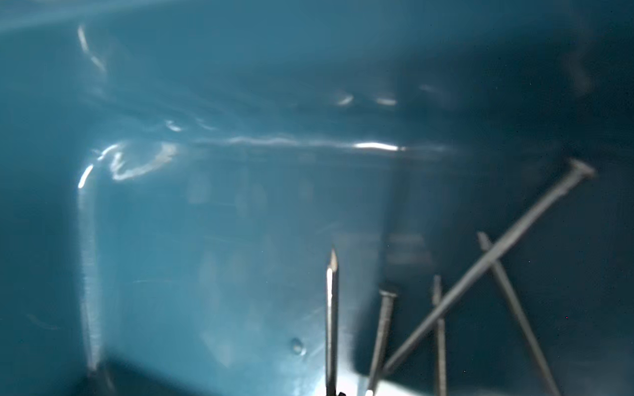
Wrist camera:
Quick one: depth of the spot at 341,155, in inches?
3.9 in

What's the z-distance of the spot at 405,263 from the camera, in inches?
3.7 in

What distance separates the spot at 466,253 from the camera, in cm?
8.7 cm

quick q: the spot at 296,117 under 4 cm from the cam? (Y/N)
N

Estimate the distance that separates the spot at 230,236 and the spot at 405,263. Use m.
0.063 m

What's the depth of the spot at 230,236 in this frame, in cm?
12.2 cm

